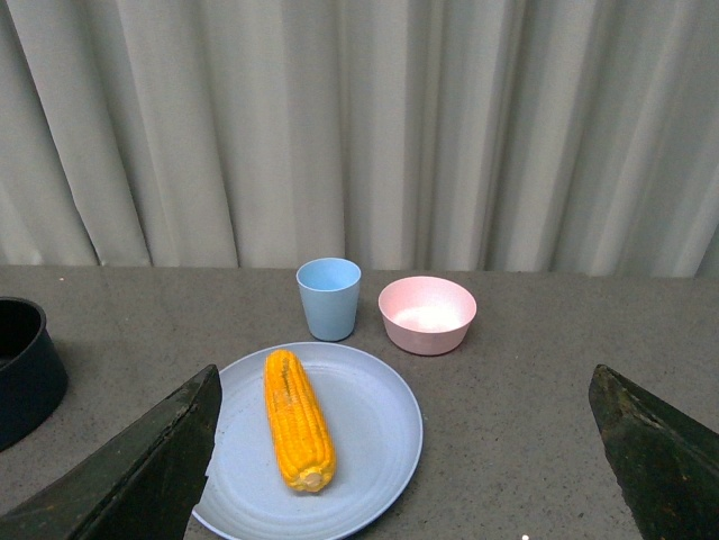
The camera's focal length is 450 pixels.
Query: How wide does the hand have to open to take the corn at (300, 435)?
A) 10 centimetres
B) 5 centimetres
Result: B
